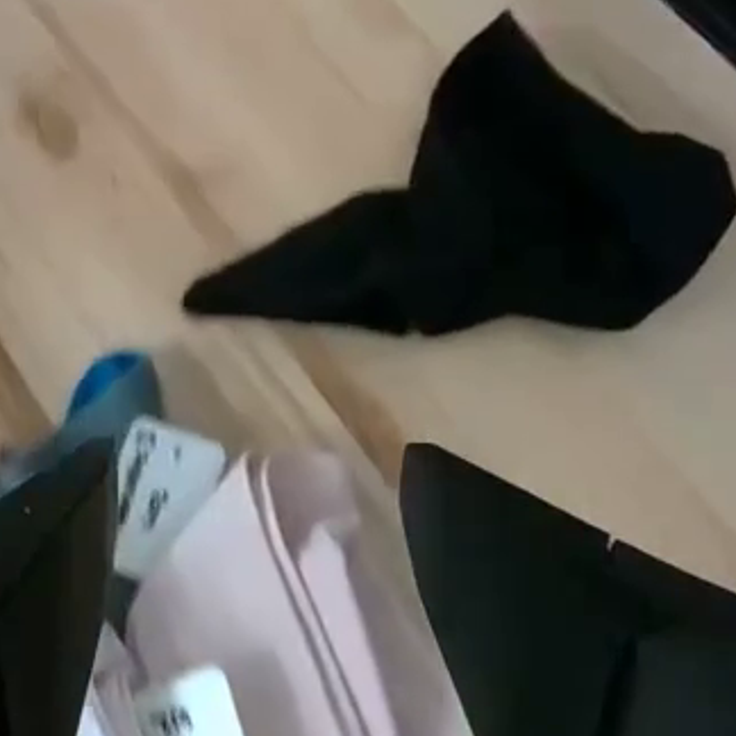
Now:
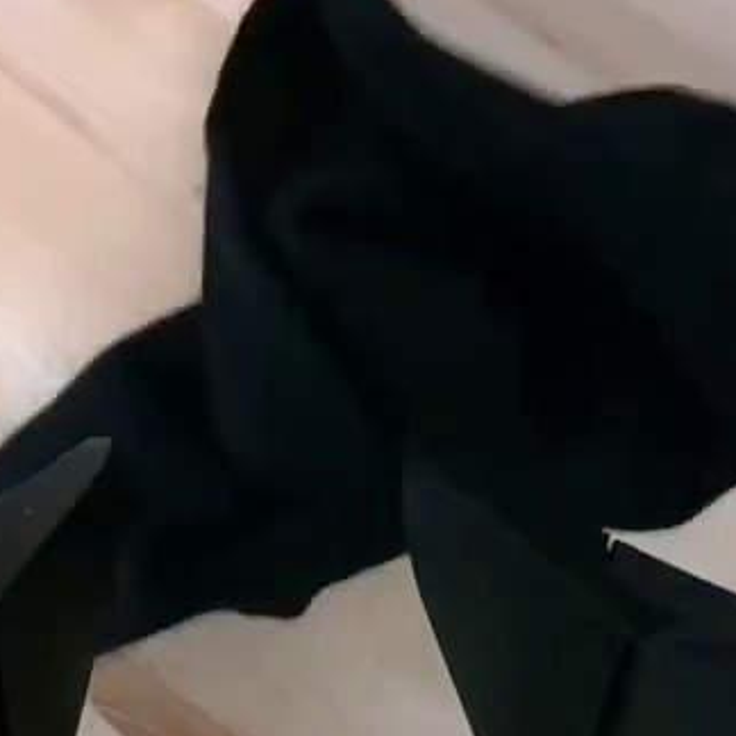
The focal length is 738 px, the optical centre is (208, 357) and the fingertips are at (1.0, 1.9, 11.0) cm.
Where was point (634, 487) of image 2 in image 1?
[604, 309]
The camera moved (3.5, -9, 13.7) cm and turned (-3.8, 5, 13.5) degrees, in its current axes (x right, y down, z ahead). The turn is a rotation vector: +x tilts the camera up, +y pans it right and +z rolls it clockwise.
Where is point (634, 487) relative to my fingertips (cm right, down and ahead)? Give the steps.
Same point in image 1: (604, 309)
Lens distortion: small
Corrected for the turn = (604, 309) rotated by (3.8, -5, -13.5) degrees = (502, 182)
Shift in y = 182 − 487 = -305 px
Pixels from centre = 182 − 357 = -175 px
Depth = (focal length × move down − pixels from centre × move ahead) / shift = (738 × (-9) − (-175) × 13.7) / (-305) = (-6642 − (-2397.5)) / (-305) = -4244.5 / (-305) = 13.9 cm
Right of the camera = (x − centre x) × depth / focal length = (634 − 208) × 13.9 / 738 = 8.0 cm
Down from the camera = (y − centre y) × depth / focal length = (487 − 357) × 13.9 / 738 = 2.4 cm
From the fingertips = (right, down, depth) − fingertips = (8.0, 2.4, 13.9) − (1.0, 1.9, 11.0) = (7.0, 0.5, 2.9) cm
Is that point where the fingertips would close? no
